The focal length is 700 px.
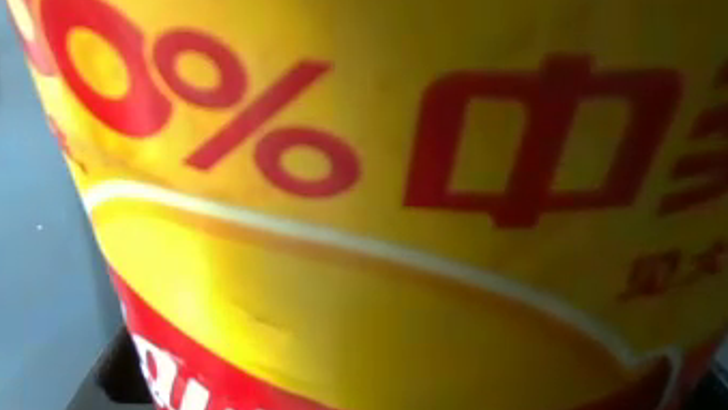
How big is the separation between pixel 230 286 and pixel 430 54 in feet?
0.075

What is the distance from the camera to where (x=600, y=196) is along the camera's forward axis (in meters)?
0.043

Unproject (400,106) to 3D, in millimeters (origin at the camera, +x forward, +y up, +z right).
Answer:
(38, 5, 2)

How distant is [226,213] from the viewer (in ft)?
0.149

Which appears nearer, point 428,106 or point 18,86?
point 428,106

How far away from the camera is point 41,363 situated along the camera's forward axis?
25.4cm

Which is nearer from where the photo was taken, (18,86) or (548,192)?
(548,192)

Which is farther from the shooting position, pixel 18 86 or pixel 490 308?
pixel 18 86

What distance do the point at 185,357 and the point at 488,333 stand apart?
0.025 metres

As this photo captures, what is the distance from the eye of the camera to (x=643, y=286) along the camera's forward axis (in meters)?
0.050

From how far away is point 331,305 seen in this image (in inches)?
1.90

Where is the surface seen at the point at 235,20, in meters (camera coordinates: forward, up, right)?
(0.037, 0.010, -0.007)

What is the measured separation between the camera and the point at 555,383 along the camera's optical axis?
54 millimetres

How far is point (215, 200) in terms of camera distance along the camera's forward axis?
0.148 ft

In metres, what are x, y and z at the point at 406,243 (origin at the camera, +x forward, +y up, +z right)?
(0.044, -0.002, 0.003)

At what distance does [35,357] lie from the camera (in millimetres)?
256

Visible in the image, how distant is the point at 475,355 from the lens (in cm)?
5.1

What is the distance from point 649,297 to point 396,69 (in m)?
0.027

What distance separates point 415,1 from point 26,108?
399mm
